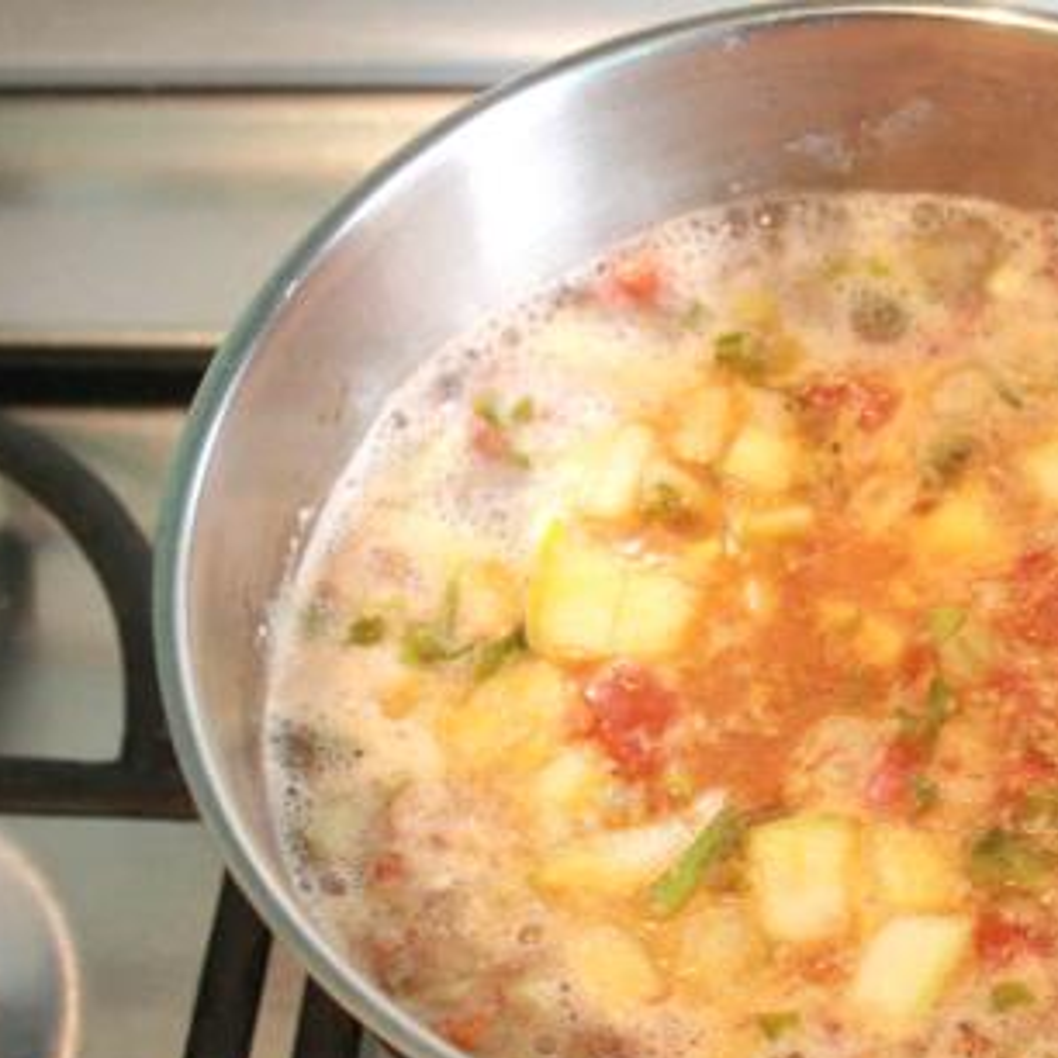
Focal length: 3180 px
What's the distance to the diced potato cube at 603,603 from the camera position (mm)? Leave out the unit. 473
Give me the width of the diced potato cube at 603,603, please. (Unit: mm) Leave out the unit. 16
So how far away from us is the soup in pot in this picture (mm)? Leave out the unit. 466
